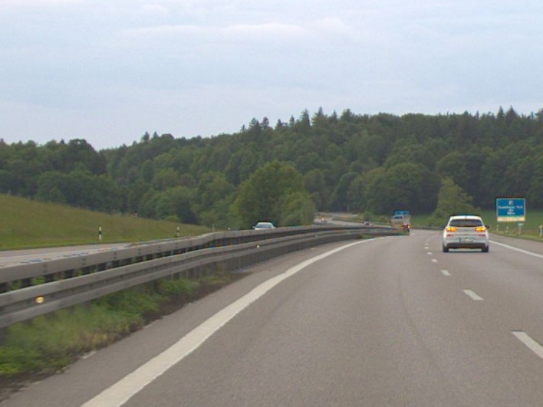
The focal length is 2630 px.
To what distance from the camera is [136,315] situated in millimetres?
33392

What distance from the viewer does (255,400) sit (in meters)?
20.0

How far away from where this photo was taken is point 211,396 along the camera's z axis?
68.0 ft

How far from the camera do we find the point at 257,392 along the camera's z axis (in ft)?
68.8

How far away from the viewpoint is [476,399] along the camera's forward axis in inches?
795

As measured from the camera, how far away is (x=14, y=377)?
74.7ft
